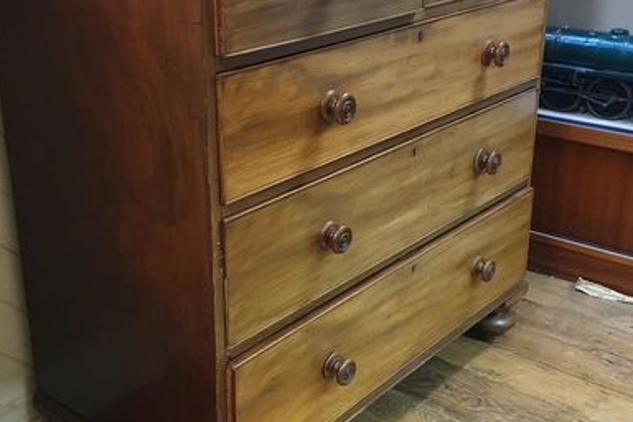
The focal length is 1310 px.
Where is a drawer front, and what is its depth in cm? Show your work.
Position in the image: (376, 88)
Edges: (221, 147), (541, 28)
Size in pixels = sqrt((541 - 221)**2 + (147 - 28)**2) = 341 px
Actual size ~ 62.8 cm
Distance = focal length * actual size / size in pixels = 1310 * 62.8 / 341 = 241.3 cm
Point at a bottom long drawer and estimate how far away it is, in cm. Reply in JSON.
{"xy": [368, 335], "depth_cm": 260.5}
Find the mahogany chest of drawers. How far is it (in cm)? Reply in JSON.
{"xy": [262, 131], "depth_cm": 222.0}
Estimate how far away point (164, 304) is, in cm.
232.2
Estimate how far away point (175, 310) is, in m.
2.302
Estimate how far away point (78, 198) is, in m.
2.403
